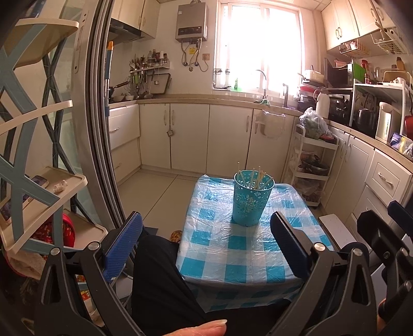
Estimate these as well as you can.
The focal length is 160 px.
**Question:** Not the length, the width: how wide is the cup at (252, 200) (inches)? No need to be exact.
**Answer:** 4

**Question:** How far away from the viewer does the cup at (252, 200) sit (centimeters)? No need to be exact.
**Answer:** 44

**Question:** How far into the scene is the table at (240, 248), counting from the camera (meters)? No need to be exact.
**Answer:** 0.42

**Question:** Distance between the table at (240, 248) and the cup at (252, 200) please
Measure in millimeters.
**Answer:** 147

